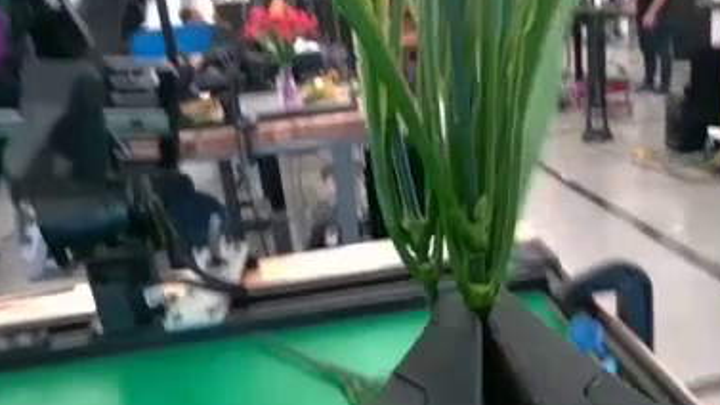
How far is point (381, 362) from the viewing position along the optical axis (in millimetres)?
451

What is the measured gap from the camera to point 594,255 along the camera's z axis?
8.512 feet

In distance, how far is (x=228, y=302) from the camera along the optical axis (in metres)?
0.559

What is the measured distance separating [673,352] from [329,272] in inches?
62.83

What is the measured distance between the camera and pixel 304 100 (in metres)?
1.996

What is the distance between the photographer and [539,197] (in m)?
3.442

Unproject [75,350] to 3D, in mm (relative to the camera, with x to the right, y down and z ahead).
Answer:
(-236, 124, 526)

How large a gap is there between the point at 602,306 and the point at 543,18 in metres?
0.392

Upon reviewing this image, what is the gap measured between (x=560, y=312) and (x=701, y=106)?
3615 mm

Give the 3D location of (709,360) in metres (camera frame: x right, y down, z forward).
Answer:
(1.038, 0.467, 1.739)

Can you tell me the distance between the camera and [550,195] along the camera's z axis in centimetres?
344.8

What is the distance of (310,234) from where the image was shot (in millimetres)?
2629

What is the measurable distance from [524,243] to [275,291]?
0.242 m

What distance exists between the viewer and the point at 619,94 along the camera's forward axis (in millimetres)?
4941

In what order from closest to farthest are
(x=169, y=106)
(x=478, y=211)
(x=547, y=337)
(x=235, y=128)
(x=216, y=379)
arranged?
(x=547, y=337) → (x=478, y=211) → (x=169, y=106) → (x=216, y=379) → (x=235, y=128)

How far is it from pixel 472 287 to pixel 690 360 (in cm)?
196.2

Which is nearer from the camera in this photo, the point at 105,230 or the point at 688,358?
the point at 105,230

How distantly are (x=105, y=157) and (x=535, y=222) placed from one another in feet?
9.731

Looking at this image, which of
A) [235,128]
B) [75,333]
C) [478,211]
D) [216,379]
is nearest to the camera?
[478,211]

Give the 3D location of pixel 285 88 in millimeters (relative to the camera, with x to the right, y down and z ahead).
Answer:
(-229, -356, 1977)

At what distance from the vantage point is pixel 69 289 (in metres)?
0.671

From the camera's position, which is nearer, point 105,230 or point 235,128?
point 105,230

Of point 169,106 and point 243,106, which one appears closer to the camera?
point 169,106
